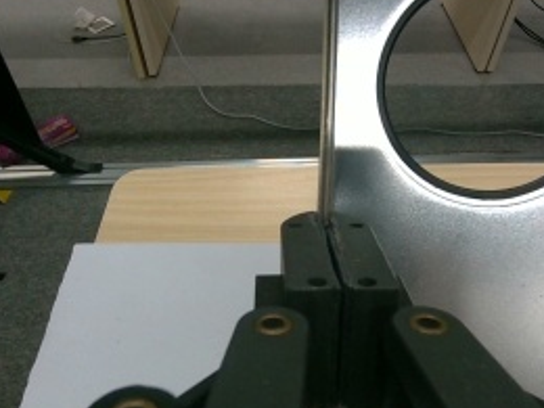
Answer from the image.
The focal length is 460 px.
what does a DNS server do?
It translates domain names into IP addresses.

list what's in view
Black gripper, metal sheet with a round hole, thin metal rod, white sheet, wooden tabletop, cables, carpet

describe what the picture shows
A closed black gripper points at a light wood surface with a white sheet on the left and a shiny metal panel with a round cutout on the right, with grey carpet and cables behind.

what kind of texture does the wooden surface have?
It has a light, fine wood grain.

Which of the metal plate seen at x=511, y=229 or the surface at x=499, y=93 is the shorter distance from the camera?
The metal plate seen at x=511, y=229 is closest.

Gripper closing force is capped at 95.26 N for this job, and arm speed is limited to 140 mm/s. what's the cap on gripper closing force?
The closing force is capped at 95.26 N.

